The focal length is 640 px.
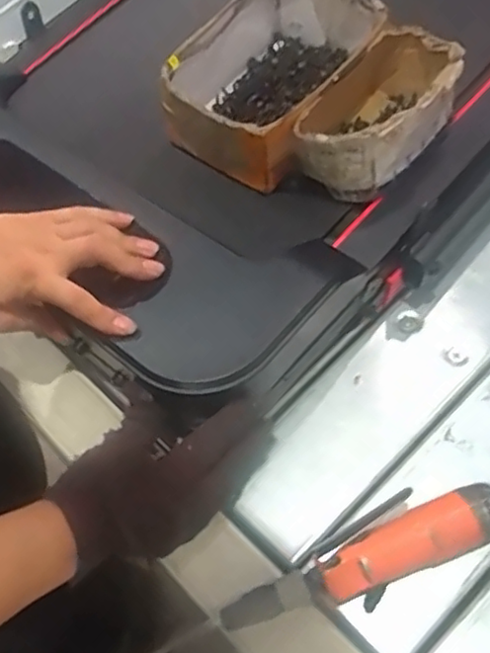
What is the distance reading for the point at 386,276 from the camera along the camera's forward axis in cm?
56.6

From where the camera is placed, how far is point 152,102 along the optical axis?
0.769 meters

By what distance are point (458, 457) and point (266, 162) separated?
11.26 inches

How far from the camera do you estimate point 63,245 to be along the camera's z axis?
0.490 meters

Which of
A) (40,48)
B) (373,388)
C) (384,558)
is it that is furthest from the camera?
(40,48)

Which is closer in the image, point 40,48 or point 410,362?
point 410,362

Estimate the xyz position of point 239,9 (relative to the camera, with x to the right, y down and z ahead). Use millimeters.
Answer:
(-7, -290, 615)

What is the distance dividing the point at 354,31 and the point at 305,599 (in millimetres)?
496

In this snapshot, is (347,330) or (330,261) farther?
(347,330)

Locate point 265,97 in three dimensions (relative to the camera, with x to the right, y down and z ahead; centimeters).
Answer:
(1.7, -21.6, 63.1)

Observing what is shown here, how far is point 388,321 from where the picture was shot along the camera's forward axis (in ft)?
1.949

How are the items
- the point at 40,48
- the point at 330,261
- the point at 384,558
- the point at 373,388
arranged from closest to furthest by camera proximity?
the point at 384,558 < the point at 330,261 < the point at 373,388 < the point at 40,48

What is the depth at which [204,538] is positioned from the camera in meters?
0.503

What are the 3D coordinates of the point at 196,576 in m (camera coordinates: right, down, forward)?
(-0.038, 0.194, 0.483)

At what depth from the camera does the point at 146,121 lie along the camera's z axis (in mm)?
752

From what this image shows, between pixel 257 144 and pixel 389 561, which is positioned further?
pixel 257 144

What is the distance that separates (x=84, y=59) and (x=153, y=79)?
0.083 meters

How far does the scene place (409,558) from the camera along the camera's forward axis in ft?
1.486

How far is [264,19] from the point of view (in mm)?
656

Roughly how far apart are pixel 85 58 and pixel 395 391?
20.39 inches

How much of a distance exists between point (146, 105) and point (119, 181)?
110 millimetres

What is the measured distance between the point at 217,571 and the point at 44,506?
0.478ft

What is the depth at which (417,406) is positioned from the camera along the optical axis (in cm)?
55.0
